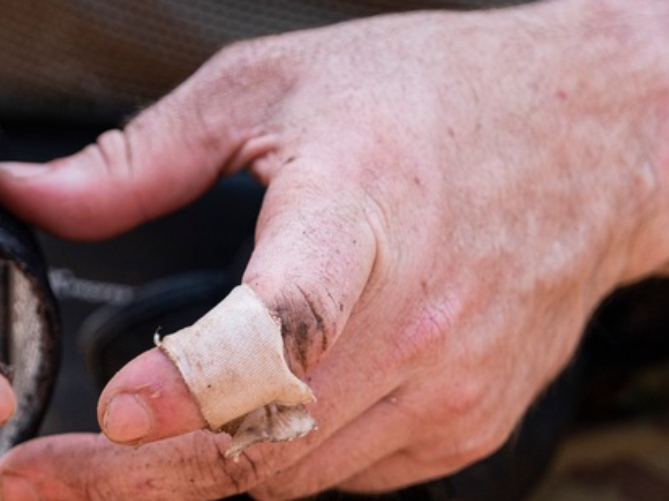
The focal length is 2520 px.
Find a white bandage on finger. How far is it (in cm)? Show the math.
Pixel: (242, 372)
Edges: (206, 313), (282, 440)
Apparent size = √((282 − 206)² + (440 − 313)²) = 148 px
Physical size ≈ 3.2 cm
Distance = focal length × physical size ÷ apparent size = 2520 × 3.2 ÷ 148 = 54.5 cm
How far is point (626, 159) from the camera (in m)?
0.649
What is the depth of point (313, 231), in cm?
56.9
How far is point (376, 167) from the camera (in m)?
0.594
